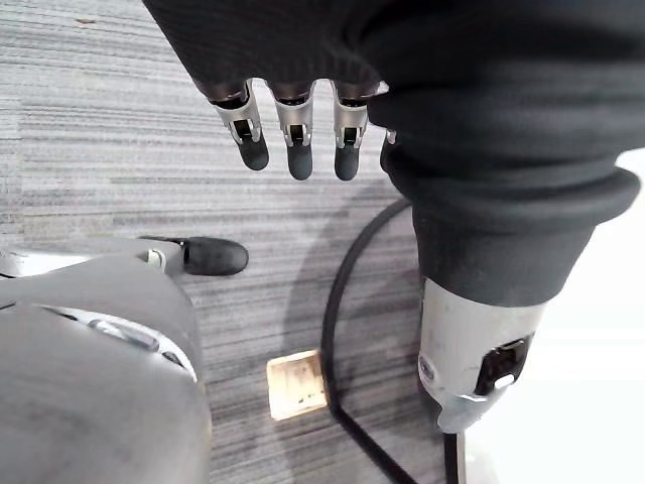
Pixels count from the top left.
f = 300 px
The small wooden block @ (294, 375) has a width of 10.4 centimetres.
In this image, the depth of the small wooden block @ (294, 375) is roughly 59.0 centimetres.
